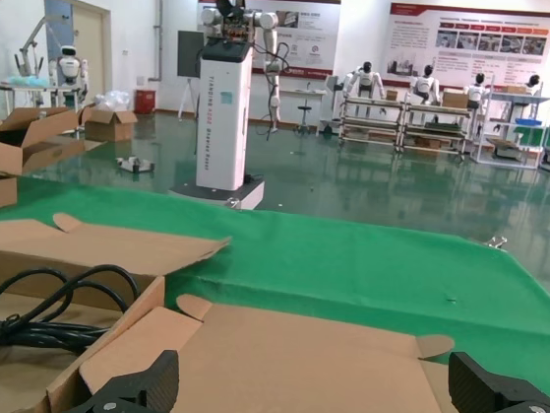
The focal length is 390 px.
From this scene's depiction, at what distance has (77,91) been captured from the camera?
484.7cm

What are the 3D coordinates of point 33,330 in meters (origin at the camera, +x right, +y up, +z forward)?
(-0.224, -0.115, 0.361)

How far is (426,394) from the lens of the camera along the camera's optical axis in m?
0.356

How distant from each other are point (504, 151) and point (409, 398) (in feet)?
20.588

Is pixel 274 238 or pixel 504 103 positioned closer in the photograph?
pixel 274 238

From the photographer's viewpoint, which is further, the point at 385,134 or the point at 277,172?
the point at 385,134

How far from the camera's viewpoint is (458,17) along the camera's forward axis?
5.739m

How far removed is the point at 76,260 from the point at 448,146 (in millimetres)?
6221

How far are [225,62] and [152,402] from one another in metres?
2.475

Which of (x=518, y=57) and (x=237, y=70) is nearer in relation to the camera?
(x=237, y=70)

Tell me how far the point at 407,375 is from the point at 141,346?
25.7cm

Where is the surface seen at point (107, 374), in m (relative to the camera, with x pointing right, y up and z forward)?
(-0.125, -0.125, 0.290)

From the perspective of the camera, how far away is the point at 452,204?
3.778 m

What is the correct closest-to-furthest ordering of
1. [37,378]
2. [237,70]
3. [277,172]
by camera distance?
[37,378]
[237,70]
[277,172]

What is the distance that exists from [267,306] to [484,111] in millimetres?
6102

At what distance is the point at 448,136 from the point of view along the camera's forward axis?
18.728 feet

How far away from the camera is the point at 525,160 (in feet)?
18.368

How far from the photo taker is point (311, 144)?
5.835 m

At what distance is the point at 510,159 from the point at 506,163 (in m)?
0.156

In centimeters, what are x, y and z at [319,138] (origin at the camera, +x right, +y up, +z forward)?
(72.2, 110.7, 625.4)

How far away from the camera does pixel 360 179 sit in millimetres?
4323

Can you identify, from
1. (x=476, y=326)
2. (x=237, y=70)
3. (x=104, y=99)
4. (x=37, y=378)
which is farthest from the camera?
(x=104, y=99)

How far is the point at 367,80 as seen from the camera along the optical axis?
19.600 ft
